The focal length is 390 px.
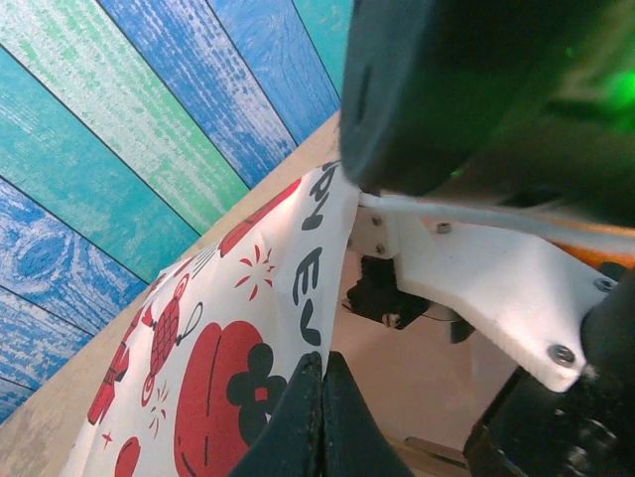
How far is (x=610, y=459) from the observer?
0.279ft

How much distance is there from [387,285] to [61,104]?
1.365 feet

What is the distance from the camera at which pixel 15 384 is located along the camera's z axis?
18.72 inches

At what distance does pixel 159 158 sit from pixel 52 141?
0.357 ft

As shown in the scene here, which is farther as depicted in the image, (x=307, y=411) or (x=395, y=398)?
(x=395, y=398)

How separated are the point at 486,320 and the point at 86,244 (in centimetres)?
48.1

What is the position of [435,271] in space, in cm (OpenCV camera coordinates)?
(3.5, 1.0, 11.8)

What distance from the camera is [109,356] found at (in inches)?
17.90

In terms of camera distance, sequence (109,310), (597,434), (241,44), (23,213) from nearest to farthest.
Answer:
1. (597,434)
2. (23,213)
3. (241,44)
4. (109,310)

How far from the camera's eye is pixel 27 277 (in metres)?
0.437

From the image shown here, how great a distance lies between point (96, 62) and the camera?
39.5 cm

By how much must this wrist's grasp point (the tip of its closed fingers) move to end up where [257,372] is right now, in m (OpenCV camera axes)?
(-0.021, 0.010, 0.030)

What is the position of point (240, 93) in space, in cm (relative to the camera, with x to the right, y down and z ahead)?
(-10.0, -18.4, 49.1)

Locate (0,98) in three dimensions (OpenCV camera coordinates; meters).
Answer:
(-0.303, -0.133, 0.364)

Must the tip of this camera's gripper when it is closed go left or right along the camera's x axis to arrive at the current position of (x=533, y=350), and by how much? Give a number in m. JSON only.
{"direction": "right", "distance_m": 0.053}

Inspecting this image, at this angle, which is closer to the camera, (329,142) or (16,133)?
(16,133)

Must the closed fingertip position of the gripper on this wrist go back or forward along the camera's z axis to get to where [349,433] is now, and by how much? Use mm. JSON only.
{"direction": "back", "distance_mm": 36}

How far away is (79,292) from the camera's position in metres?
0.476

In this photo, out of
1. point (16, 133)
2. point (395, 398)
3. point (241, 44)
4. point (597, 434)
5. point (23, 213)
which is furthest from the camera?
point (241, 44)

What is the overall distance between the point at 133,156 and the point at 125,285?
171mm

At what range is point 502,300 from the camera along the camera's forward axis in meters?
0.105

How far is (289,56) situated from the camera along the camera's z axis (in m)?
0.506

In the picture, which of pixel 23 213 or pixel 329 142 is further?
pixel 329 142

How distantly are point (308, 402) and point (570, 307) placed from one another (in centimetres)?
7.7

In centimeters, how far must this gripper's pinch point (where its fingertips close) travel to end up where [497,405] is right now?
4.7

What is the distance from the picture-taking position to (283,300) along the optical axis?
0.129 metres

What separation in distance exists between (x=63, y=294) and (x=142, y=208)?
14.0cm
